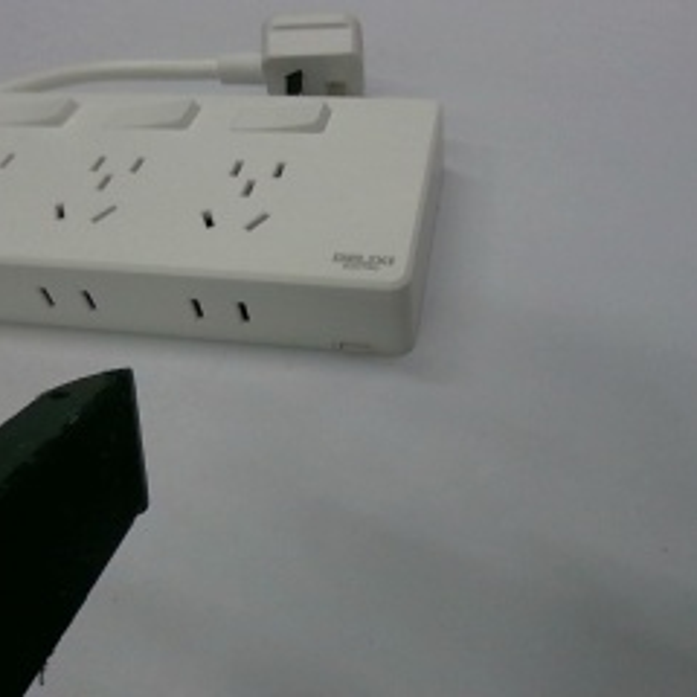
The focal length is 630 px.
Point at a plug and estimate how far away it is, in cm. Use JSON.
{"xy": [312, 42], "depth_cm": 21.5}
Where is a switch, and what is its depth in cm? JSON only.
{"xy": [303, 114], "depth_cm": 19.4}
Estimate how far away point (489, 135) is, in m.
0.228
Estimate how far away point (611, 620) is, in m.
0.119
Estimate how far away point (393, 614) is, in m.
0.122
